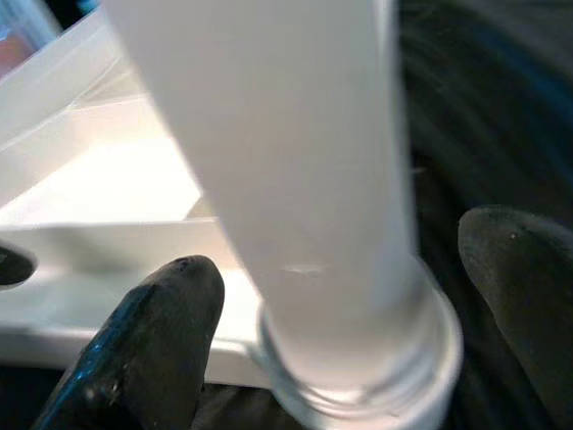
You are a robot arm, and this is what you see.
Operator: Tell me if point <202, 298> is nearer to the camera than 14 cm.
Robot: yes
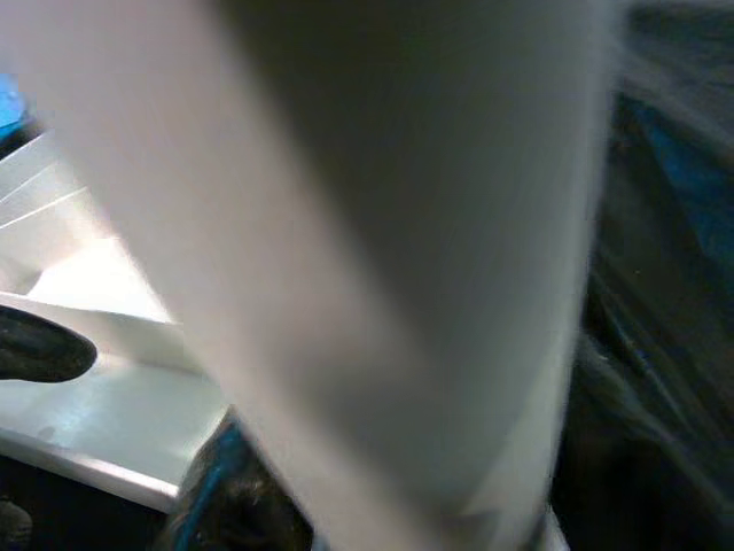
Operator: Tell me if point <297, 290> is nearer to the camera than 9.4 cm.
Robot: yes
